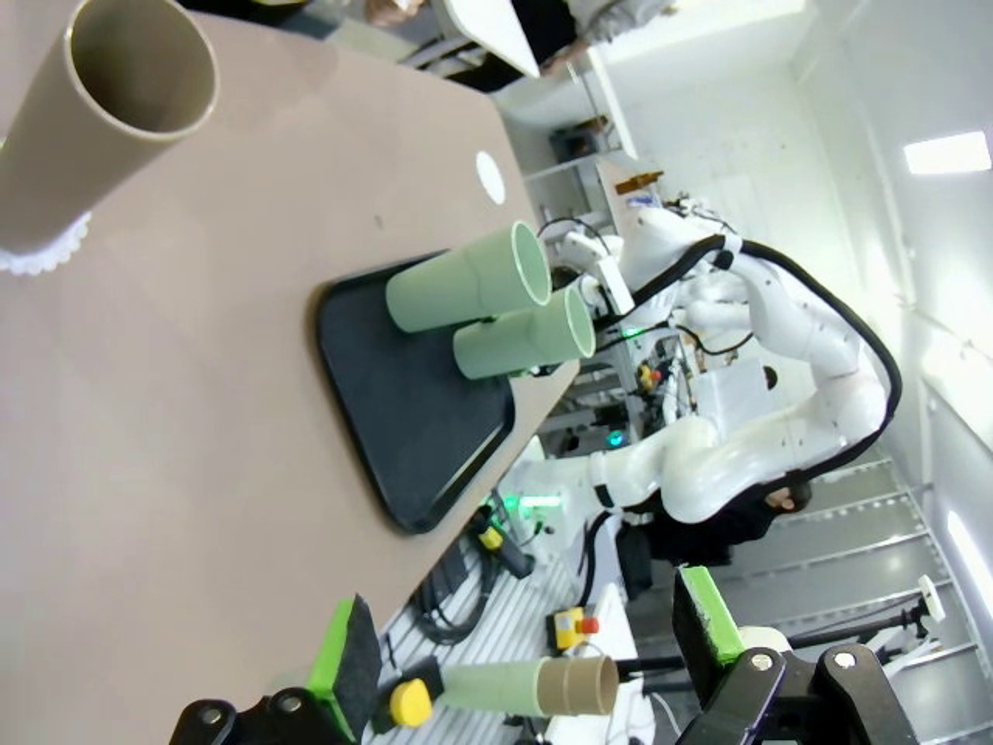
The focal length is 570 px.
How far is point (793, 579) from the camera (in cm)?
342.8
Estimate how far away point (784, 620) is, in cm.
314.5
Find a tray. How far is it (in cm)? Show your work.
Location: (411, 421)
Edge pixels: (371, 274), (463, 486)
Span in the image = √((463 − 371)² + (486 − 274)²) = 231 px
Actual span ≈ 25.6 cm
Distance = focal length × actual span ÷ span in the image = 570 × 25.6 ÷ 231 = 63.2 cm
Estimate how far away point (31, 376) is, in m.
0.246
